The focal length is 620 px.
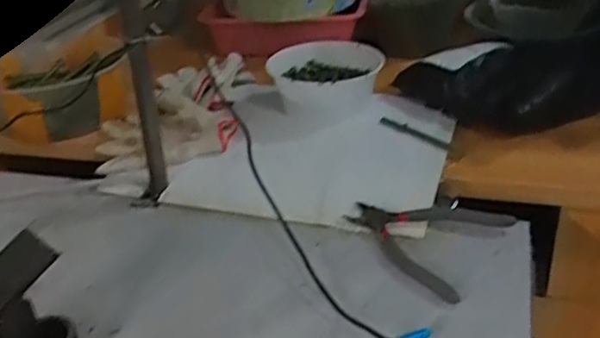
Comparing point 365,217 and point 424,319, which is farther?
point 365,217

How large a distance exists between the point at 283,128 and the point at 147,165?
0.19m

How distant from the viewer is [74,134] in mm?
934

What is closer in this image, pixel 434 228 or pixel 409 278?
pixel 409 278

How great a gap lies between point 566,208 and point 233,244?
0.40m

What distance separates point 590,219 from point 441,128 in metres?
0.23

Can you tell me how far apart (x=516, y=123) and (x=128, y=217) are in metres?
0.53

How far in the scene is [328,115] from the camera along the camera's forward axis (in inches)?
34.35

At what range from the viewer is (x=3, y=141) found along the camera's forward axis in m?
0.94

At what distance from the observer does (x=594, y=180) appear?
0.68m

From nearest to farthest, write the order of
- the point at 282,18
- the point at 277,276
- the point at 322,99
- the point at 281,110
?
the point at 277,276, the point at 322,99, the point at 281,110, the point at 282,18

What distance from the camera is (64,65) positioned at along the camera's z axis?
1.05 metres

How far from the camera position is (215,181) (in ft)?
2.55

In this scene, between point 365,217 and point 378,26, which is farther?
point 378,26

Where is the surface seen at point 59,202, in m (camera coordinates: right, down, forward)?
(-0.319, 0.044, 0.819)

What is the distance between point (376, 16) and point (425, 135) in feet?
1.43

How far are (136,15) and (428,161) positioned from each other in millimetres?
779

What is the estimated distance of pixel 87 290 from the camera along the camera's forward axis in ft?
2.18

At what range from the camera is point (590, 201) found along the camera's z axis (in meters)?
0.71

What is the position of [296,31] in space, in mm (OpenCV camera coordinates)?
(-8, -275, 1231)

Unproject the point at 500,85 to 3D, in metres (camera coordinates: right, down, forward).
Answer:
(0.321, -0.133, 0.987)

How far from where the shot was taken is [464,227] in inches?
26.54

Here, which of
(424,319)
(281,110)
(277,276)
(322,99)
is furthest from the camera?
(281,110)
